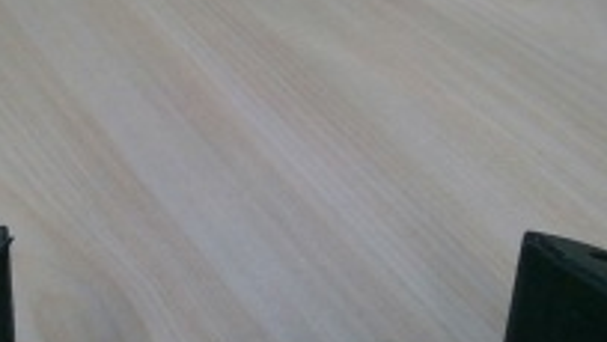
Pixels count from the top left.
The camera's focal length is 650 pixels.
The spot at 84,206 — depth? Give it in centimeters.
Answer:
14.9 cm.
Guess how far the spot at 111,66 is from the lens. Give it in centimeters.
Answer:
Depth: 17.6 cm.
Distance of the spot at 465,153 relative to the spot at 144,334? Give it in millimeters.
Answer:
About 91 mm, straight-line.
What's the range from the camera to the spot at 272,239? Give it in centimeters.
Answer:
It's about 15.0 cm away.
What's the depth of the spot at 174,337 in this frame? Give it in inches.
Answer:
Somewhere near 5.3 in.
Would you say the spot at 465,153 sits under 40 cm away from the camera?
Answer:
Yes.
